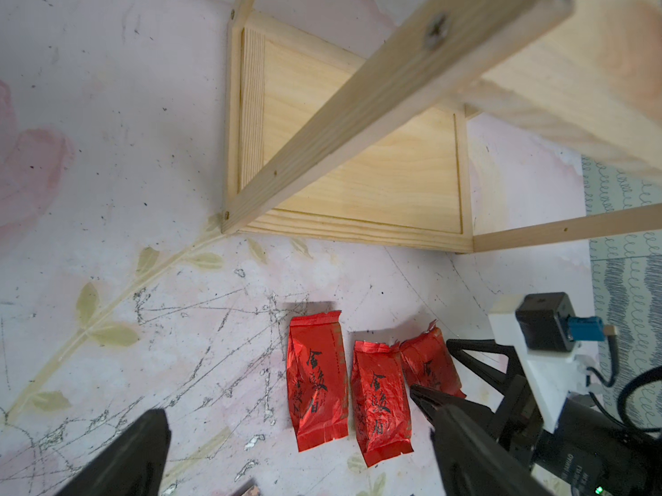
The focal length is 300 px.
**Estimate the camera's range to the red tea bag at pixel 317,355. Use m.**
Approx. 0.258 m.

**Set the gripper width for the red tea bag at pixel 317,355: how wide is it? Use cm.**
Approx. 5.3 cm.

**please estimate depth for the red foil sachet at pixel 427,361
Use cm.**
Approx. 31.1 cm.

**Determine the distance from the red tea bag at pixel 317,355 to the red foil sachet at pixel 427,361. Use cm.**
Approx. 13.1 cm.

